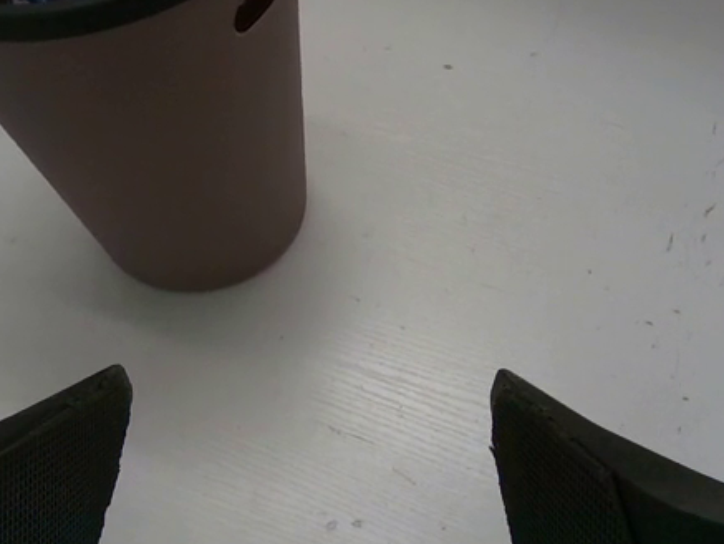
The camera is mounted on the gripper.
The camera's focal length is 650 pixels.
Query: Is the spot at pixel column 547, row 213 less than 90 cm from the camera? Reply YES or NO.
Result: YES
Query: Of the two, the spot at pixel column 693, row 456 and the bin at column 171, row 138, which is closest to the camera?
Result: the bin at column 171, row 138
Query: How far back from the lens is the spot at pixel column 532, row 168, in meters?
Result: about 0.506 m
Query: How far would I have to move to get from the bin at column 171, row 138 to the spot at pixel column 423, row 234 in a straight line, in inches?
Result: about 8.7 in
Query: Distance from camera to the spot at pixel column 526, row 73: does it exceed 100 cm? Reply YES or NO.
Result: NO
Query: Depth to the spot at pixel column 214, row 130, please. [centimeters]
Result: about 31.8 cm
